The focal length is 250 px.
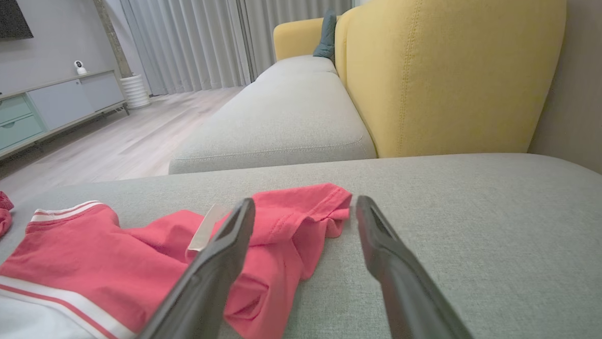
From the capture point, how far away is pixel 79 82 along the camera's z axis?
2297 mm

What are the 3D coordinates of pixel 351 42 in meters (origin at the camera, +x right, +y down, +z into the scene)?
(0.233, -0.582, 1.179)

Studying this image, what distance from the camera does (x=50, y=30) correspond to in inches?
93.68

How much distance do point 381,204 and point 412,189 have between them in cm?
5.8

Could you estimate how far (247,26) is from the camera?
3.440 metres

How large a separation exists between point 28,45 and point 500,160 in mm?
3473

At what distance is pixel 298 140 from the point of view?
64.3 centimetres

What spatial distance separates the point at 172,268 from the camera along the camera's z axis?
20.5cm

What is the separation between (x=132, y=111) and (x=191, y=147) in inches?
117.45

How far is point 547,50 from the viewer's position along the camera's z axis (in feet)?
1.443

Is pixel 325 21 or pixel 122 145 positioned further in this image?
pixel 325 21

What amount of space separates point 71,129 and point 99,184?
9.363 feet

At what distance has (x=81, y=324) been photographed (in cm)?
18.4

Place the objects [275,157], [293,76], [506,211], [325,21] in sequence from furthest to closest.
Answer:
[325,21], [293,76], [275,157], [506,211]

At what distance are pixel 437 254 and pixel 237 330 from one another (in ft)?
0.632

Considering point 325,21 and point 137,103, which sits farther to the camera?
point 137,103

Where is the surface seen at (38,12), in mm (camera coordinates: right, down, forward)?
(-2453, -1476, 2267)

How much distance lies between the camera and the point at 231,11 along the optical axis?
334.3 cm

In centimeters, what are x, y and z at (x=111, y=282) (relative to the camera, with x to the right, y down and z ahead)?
(-16.9, 10.0, 21.2)

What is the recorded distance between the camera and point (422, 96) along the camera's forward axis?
499 mm

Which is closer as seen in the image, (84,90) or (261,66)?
(84,90)

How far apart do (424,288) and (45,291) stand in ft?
1.052

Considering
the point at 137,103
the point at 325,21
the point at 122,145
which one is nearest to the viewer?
the point at 122,145
